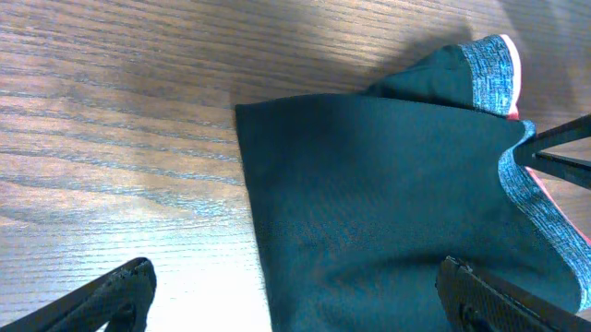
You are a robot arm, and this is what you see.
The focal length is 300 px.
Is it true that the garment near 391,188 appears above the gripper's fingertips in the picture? yes
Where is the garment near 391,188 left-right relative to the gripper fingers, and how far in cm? right: 6.8 cm
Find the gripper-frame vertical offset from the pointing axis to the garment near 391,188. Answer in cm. down: 3.9 cm
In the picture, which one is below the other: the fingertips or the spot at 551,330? the spot at 551,330
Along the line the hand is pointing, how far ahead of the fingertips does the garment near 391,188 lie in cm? 12.0 cm
